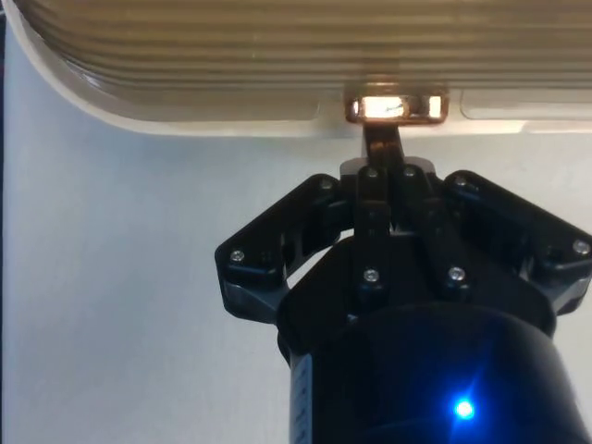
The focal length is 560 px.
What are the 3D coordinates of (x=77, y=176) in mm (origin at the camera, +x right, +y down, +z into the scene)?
(-172, -44, 442)

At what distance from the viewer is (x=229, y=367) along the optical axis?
50.1 centimetres

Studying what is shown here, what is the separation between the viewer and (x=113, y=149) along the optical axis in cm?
43.5

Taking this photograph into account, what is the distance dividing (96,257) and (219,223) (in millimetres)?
106

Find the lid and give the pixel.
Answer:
(277,45)

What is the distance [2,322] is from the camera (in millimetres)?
486

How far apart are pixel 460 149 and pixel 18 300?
0.383 meters

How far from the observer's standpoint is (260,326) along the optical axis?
0.488 m

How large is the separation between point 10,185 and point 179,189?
13.2cm

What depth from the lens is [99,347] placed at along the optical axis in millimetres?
493

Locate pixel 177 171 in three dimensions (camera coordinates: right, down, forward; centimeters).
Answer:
(-9.4, -4.7, 44.0)

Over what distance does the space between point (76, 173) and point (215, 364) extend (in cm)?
20.0

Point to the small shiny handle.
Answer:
[396,107]

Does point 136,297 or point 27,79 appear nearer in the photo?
point 27,79

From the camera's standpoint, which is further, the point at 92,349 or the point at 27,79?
the point at 92,349

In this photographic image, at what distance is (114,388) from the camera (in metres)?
0.507

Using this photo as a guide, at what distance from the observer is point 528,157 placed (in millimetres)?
437

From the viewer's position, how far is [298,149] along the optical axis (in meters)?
0.435
